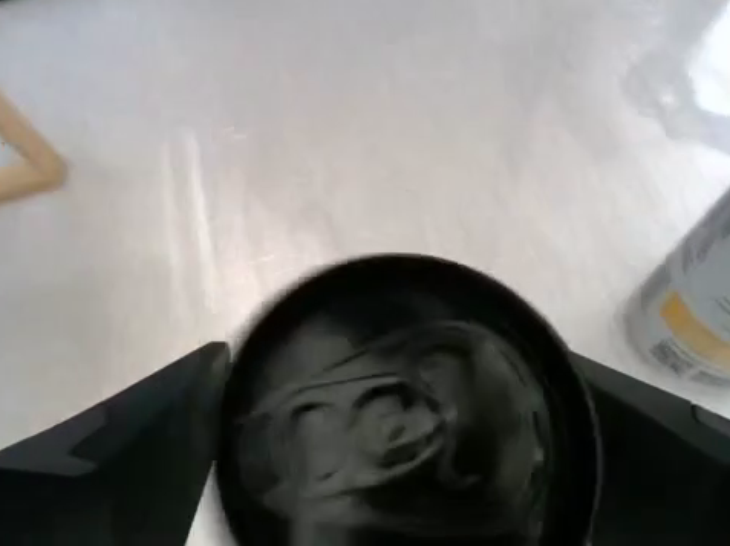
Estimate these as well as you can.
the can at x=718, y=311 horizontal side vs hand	right
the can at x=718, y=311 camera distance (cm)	16.2
